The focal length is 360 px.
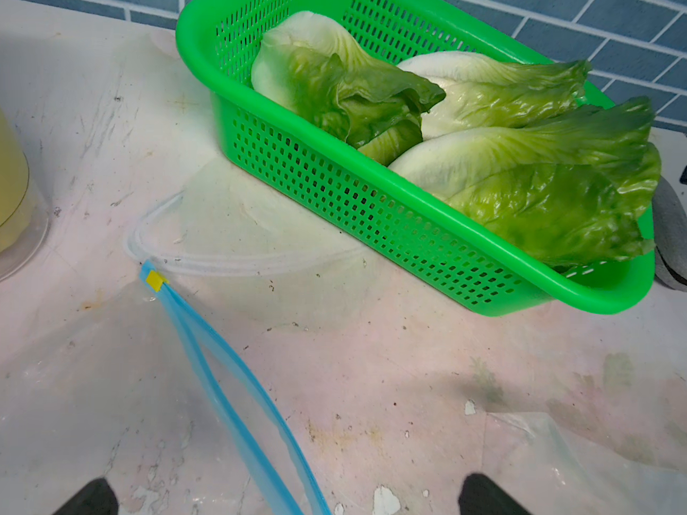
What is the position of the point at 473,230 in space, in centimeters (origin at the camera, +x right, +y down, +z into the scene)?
(7.9, -1.4, 24.2)

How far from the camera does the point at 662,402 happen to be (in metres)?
0.36

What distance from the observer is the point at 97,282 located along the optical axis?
0.754 feet

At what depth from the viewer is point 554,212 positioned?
0.845ft

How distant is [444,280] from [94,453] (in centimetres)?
27.5

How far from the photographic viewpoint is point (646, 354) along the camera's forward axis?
1.277ft

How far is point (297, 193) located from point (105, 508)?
0.26 m

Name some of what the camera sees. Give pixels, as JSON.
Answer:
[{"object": "clear bag", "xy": [8, 433]}]

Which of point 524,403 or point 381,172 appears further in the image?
point 524,403

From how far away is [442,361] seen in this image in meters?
0.30

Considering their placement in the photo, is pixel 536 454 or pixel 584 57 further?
pixel 584 57

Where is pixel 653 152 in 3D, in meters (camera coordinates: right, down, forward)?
(0.210, -0.066, 0.290)

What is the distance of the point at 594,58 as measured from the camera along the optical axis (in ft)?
1.80

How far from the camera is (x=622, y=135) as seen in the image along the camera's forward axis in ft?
0.95

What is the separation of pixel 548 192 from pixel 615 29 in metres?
0.40

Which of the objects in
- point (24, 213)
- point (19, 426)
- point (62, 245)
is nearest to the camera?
point (19, 426)

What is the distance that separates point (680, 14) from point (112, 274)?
2.278ft

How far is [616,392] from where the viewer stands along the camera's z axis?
0.35 metres
